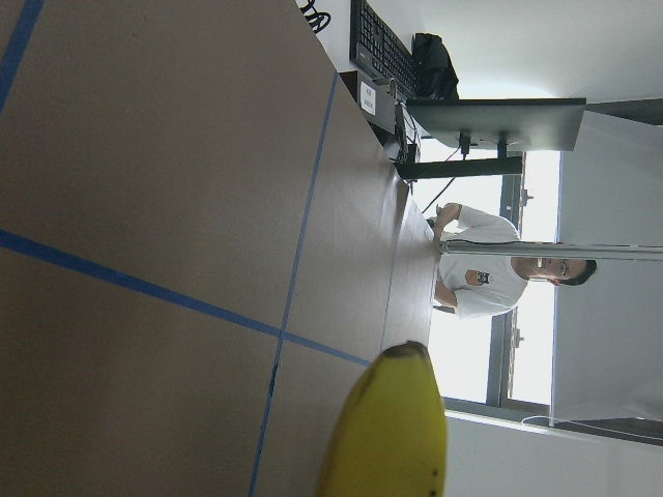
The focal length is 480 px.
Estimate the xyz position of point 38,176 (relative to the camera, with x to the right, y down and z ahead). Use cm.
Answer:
(-19.3, -4.9, 31.7)

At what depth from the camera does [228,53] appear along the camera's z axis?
1.605 feet

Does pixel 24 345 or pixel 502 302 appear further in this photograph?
pixel 502 302

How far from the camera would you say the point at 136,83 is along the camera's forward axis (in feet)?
1.266

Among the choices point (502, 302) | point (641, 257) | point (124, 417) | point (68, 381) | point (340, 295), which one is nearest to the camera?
point (68, 381)

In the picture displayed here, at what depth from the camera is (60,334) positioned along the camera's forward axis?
1.104 feet

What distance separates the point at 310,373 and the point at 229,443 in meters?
0.190

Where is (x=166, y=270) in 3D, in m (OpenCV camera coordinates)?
(-0.146, 0.018, 0.425)

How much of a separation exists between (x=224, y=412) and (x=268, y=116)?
13.19 inches

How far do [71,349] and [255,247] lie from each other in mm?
238

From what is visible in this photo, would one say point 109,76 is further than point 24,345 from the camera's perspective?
Yes

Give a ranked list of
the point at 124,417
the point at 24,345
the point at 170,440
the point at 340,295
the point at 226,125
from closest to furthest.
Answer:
the point at 24,345, the point at 124,417, the point at 170,440, the point at 226,125, the point at 340,295

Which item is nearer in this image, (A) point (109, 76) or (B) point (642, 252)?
(A) point (109, 76)

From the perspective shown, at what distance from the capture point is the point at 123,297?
1.260 feet

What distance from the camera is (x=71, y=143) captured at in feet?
1.106

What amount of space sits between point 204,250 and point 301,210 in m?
0.200

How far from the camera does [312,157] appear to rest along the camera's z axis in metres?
0.662

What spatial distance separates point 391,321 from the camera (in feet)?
3.332

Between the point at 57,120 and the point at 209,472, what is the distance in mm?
362

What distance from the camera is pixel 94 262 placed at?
359mm

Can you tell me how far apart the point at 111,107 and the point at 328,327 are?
1.522 feet

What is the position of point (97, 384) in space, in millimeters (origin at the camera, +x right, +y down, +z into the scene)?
(-178, 102, 366)

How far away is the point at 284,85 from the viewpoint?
0.589 metres
